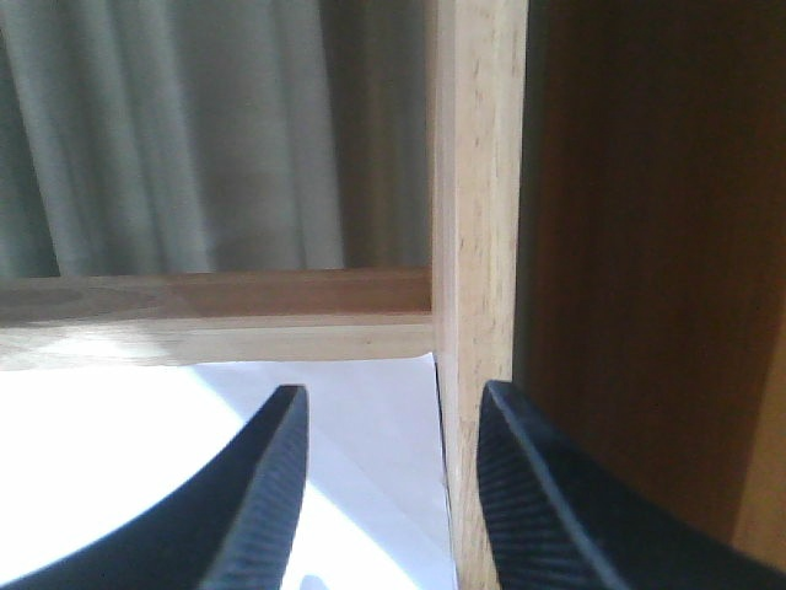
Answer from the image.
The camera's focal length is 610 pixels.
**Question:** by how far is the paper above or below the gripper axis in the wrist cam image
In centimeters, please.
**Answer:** down 12

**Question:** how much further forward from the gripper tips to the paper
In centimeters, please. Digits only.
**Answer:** 16

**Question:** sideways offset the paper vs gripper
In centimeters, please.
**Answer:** left 15

